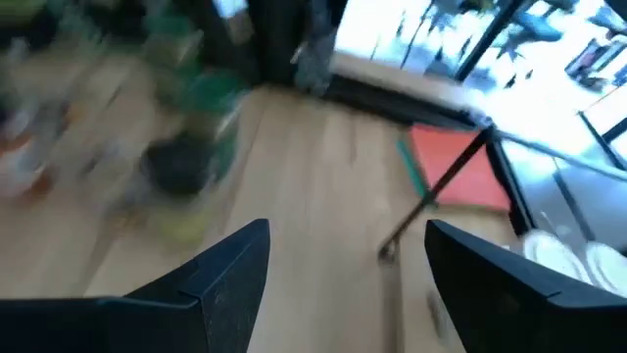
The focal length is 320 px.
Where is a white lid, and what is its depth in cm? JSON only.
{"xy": [545, 250], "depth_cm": 19.1}
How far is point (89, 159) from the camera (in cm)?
31.1
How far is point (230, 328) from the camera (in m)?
0.073
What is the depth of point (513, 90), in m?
2.716
